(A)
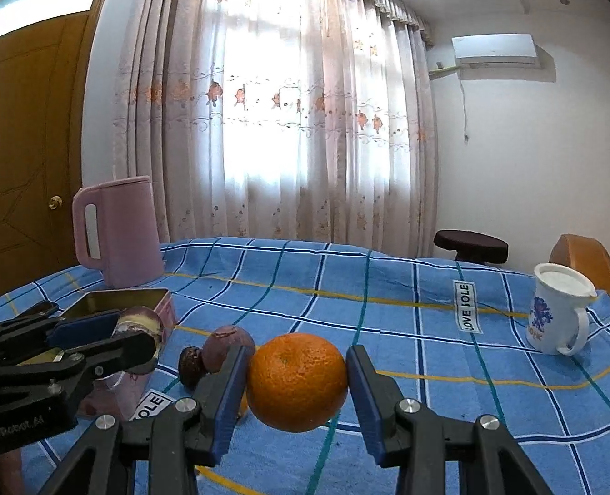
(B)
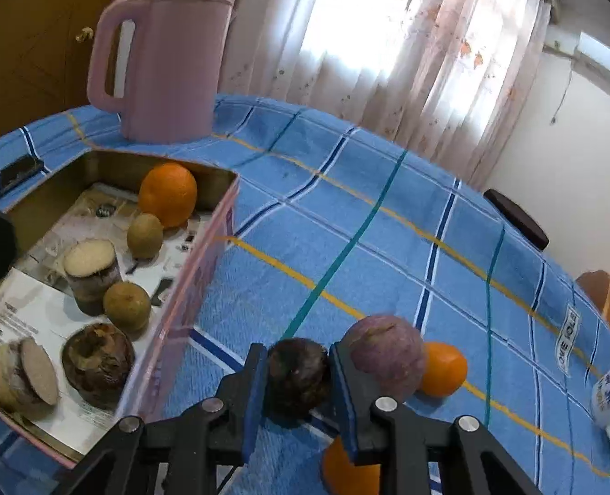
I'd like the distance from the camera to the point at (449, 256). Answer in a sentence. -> The range from the camera to the point at (449, 256) is 0.28 m.
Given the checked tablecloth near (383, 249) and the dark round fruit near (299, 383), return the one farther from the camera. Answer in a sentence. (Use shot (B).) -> Ranking the checked tablecloth near (383, 249) and the dark round fruit near (299, 383) by depth, the farther comes out as the checked tablecloth.
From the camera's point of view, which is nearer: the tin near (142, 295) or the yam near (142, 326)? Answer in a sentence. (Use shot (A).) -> Of the yam near (142, 326) and the tin near (142, 295), the one nearer the lens is the yam.
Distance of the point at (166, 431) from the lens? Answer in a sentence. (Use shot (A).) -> The point at (166, 431) has a depth from the camera of 0.06 m.
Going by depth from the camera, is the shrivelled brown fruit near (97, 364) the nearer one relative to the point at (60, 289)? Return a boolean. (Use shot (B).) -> True
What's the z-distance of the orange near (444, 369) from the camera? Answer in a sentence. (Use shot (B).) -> The orange near (444, 369) has a depth from the camera of 0.13 m.
